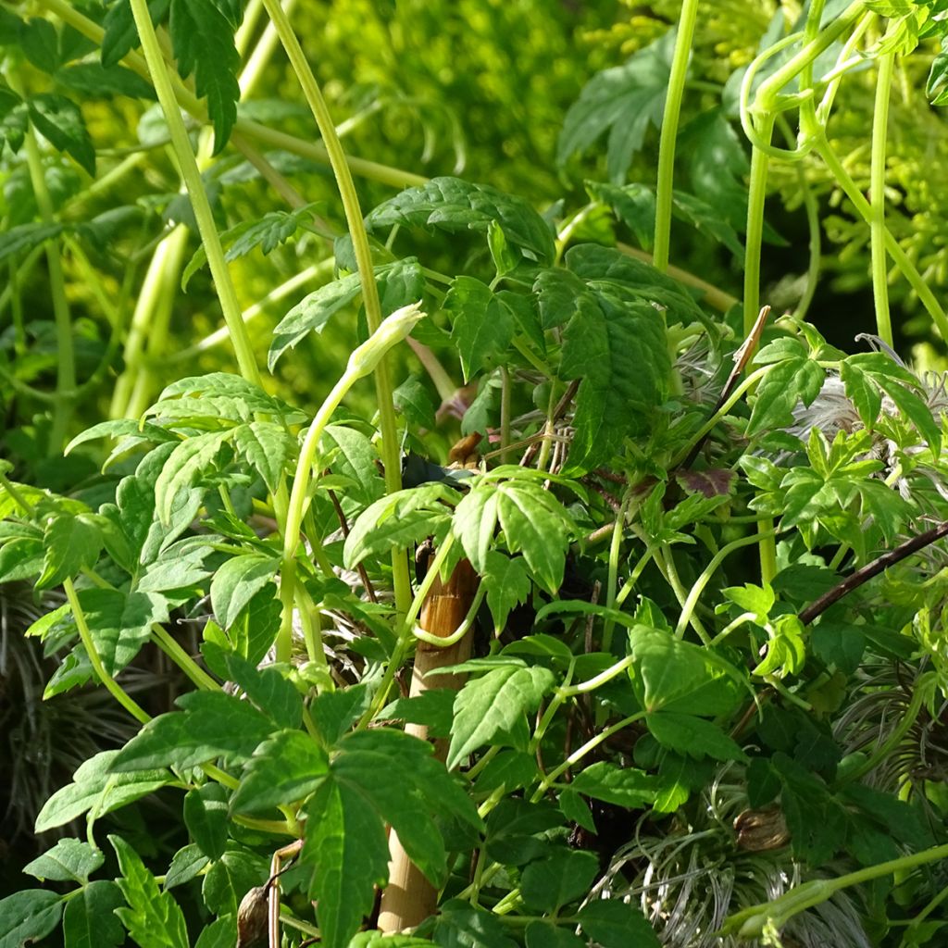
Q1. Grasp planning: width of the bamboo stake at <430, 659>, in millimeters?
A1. 10 mm

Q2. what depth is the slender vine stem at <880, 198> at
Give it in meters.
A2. 0.55 m

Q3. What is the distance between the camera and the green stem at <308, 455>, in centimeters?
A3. 45 cm

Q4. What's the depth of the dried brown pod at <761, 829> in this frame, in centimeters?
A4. 47 cm

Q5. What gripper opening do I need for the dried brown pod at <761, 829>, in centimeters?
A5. 1 cm

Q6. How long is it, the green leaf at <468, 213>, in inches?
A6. 2 in

